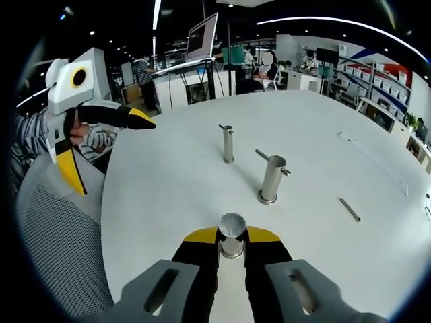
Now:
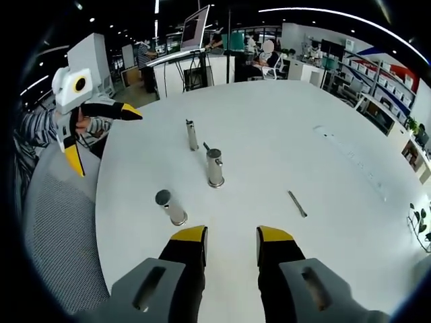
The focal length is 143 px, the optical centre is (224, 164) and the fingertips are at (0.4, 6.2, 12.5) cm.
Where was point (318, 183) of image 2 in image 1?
[359, 186]
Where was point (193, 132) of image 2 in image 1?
[231, 139]
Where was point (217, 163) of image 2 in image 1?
[284, 173]
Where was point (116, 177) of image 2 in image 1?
[125, 196]
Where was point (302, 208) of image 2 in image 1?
[355, 213]
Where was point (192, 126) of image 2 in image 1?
[231, 132]
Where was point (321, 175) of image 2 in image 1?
[359, 179]
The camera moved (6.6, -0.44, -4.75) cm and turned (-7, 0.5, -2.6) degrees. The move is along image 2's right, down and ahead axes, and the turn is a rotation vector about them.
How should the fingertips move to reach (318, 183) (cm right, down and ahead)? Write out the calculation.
In image 1: (359, 186)
Lens distortion: too large to triangulate
Depth ≈ 22.3 cm
Right of the camera ≈ 17.4 cm
Down from the camera ≈ 3.4 cm
Offset = (right, down, depth) − fingertips = (17.4, 3.4, 22.3) − (0.4, 6.2, 12.5) = (17.0, -2.8, 9.8) cm
Would closing now pinch that exact spot? no
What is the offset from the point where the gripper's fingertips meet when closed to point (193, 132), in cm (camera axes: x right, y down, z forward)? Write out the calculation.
In image 1: (231, 139)
Lens distortion: small
Corrected for the turn = (231, 139) rotated by (7, -0.5, 2.6) degrees = (232, 121)
Parallax in x = 232 − 193 = 39 px
Pixels from centre = 232 − 224 = 8 px
Depth = (focal length × move right − pixels from centre × move ahead) ÷ parallax = (143 × 6.6 − 8 × (-4.75)) ÷ 39 = (943.8 − (-38)) ÷ 39 = 981.8 ÷ 39 = 25.2 cm
Right of the camera ≈ -5.6 cm
Down from the camera ≈ -6.0 cm
Offset = (right, down, depth) − fingertips = (-5.6, -6.0, 25.2) − (0.4, 6.2, 12.5) = (-6.0, -12.2, 12.7) cm
Would closing now pinch that exact spot? no
